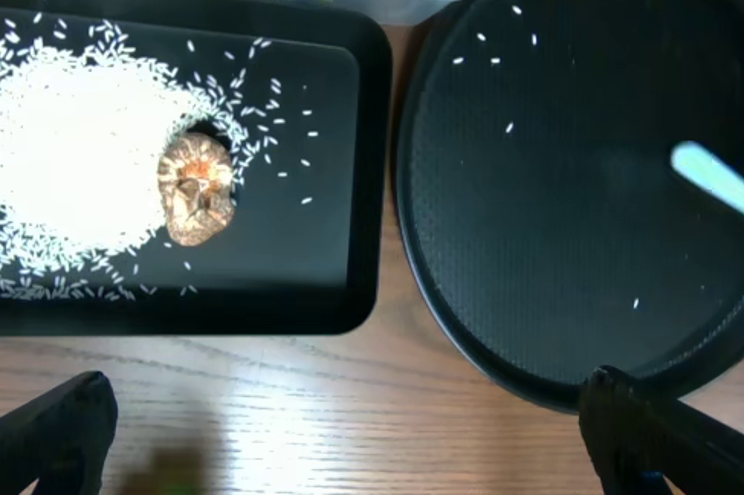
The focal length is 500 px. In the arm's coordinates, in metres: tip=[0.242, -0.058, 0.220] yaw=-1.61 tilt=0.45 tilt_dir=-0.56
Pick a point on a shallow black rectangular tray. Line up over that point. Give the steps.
Shallow black rectangular tray: pixel (286, 271)
Spot straight below the gripper: (265, 247)
Offset right in the image ≈ 0.013 m
Offset up in the image ≈ -0.016 m
Image right, in the arm's axes = (cos(yaw), sin(yaw)) = (cos(-1.61), sin(-1.61)) = (-0.039, -0.999)
Image up, in the arm's axes = (-sin(yaw), cos(yaw)) = (0.999, -0.039)
Move = offset right × image right + offset up × image up = 0.013 × (-0.039, -0.999) + (-0.016) × (0.999, -0.039) = (-0.016, -0.012) m
Goal = tip + move = (0.242, -0.058) + (-0.016, -0.012) = (0.226, -0.070) m
Distance to move = √((-0.016)² + (-0.012)²) = 0.02000 m
Lined up to begin with (within 0.02 m)? 0.02000 ≥ 0.02, so no
